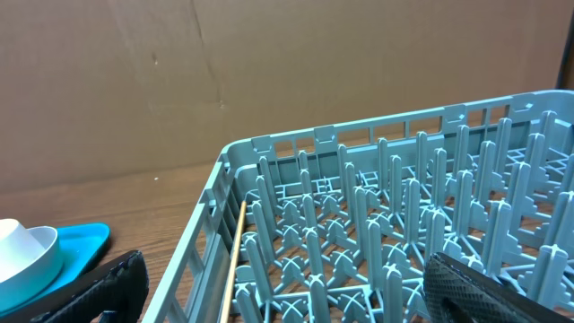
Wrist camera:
With respect to the gripper tips, the lateral displacement of the thin wooden stick seen at (228, 295) is 5.6 centimeters left.
The forward offset of the thin wooden stick seen at (228, 295) from the gripper's fingertips along the approach axis is 13.2 centimeters.
From the wrist cam's viewpoint, getting the tool on the thin wooden stick seen at (228, 295) means going down.
